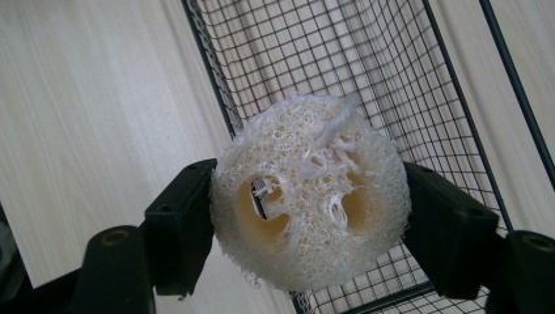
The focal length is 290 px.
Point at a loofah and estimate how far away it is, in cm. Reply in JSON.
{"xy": [309, 149], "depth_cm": 7.1}
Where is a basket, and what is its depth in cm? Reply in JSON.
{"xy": [321, 47], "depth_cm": 26.0}
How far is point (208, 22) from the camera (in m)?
0.264
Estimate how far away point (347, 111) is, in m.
0.071
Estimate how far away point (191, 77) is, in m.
0.264
